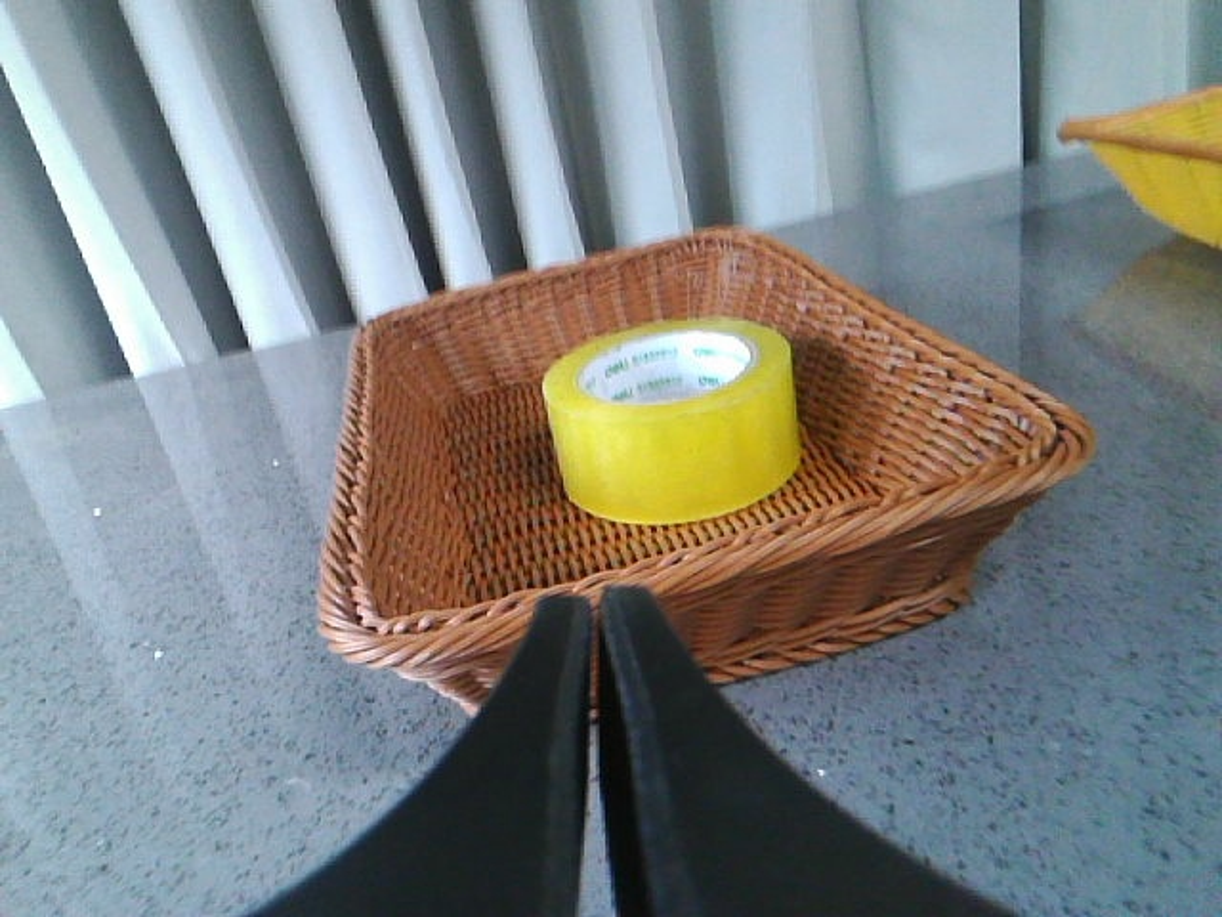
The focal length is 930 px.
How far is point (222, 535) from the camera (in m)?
0.47
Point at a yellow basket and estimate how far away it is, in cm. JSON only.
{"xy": [1159, 148], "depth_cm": 52.6}
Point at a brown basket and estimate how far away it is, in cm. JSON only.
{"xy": [455, 526], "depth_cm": 40.3}
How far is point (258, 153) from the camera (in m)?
0.70
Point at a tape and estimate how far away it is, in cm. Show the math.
Location: (673, 415)
Edges: (552, 435), (795, 408)
Apparent span = √((795 - 552)² + (435 - 408)²) = 244 px
Actual span ≈ 10.3 cm
Depth = focal length × actual span / apparent span = 930 × 10.3 / 244 = 39.3 cm
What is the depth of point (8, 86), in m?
0.67
